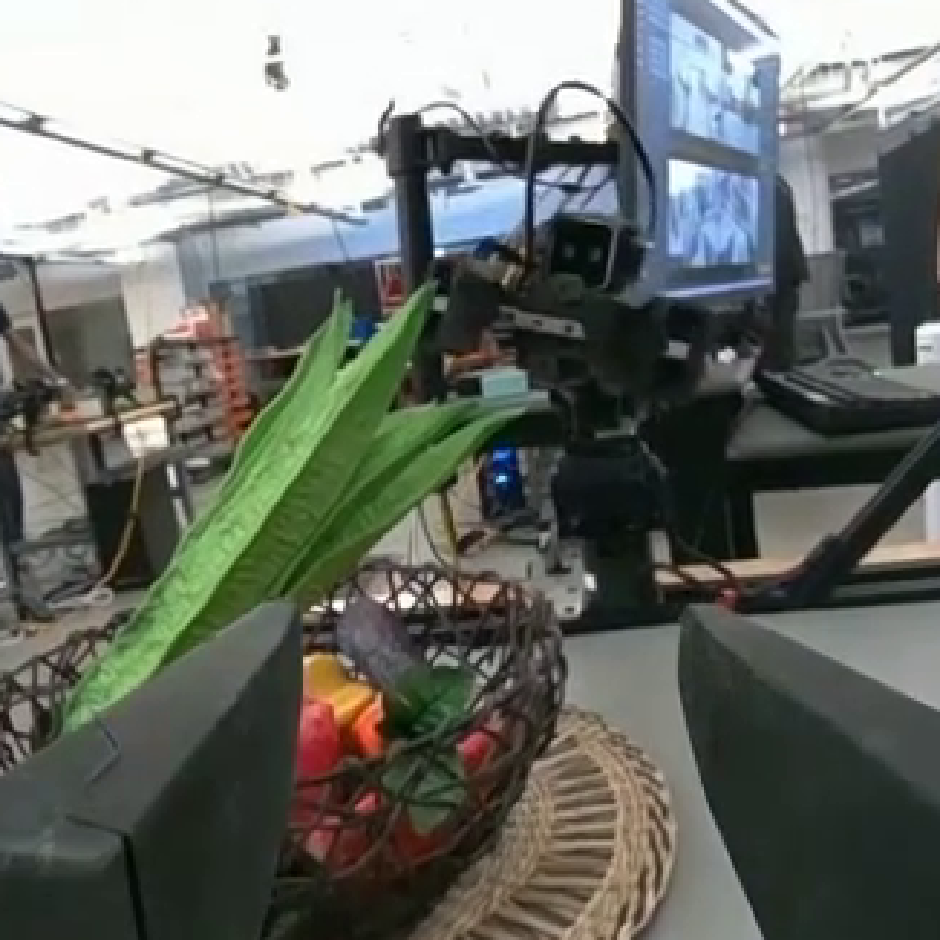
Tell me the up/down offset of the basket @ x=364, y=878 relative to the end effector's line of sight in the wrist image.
Estimate: 0.198 m down.
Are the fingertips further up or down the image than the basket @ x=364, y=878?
The fingertips are further up in the image.
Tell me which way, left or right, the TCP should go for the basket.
It's left for the basket.
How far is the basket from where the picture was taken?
0.340 m, roughly.
